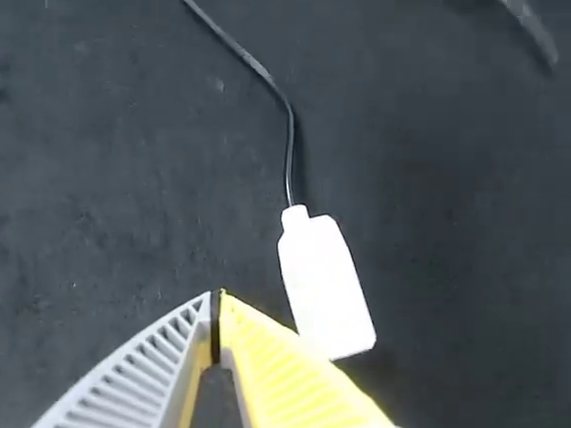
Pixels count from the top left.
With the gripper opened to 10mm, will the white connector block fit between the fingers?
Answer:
No.
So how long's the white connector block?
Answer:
About 59mm.
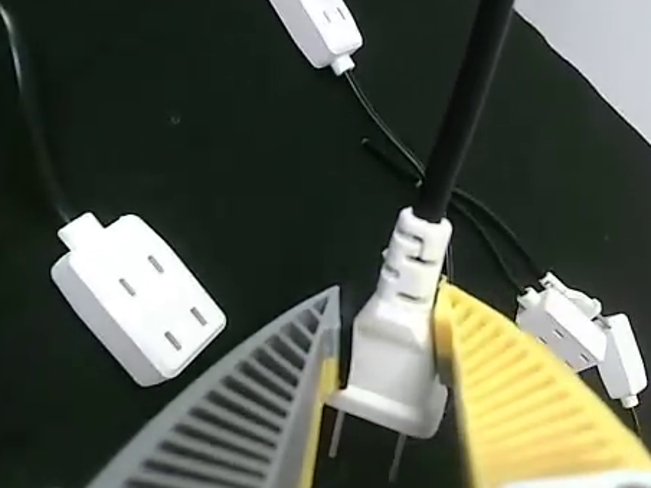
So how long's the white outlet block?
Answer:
About 59mm.
